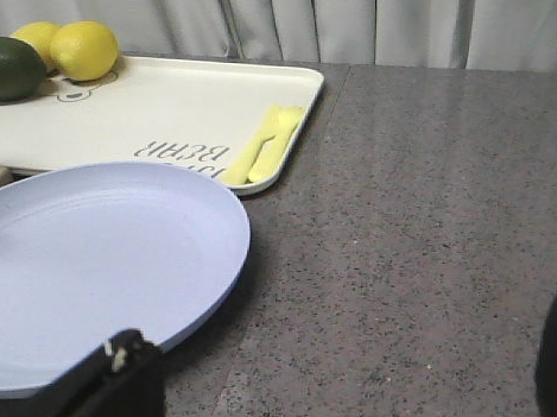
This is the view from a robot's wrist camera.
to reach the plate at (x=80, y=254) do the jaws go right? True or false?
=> false
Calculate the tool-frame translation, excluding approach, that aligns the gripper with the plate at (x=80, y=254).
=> The gripper should go 187 millimetres to the left and 110 millimetres down.
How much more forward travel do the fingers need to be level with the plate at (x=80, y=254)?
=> Around 284 millimetres to go.
